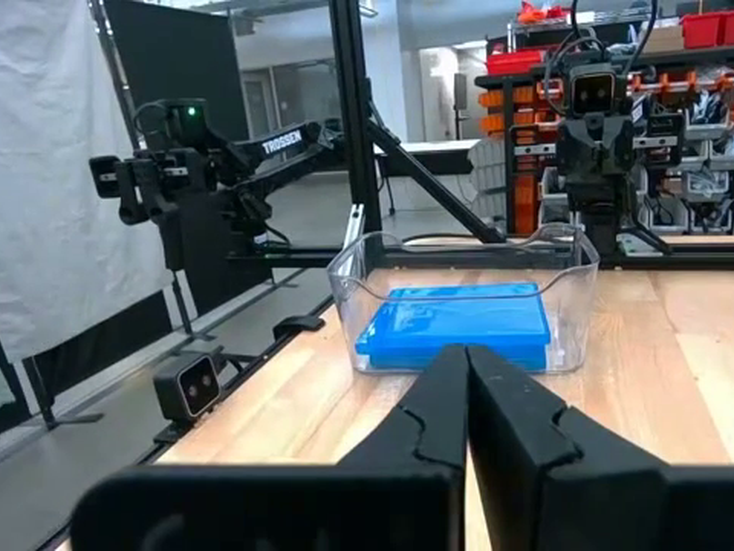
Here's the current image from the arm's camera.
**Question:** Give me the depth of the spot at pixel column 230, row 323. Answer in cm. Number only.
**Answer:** 300.4

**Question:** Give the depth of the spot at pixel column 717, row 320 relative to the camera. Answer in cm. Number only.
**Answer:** 48.9

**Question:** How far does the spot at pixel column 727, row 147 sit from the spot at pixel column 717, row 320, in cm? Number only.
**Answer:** 177.5

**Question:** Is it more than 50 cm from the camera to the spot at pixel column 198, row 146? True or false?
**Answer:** True.

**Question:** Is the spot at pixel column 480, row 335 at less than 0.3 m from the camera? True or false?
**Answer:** False.

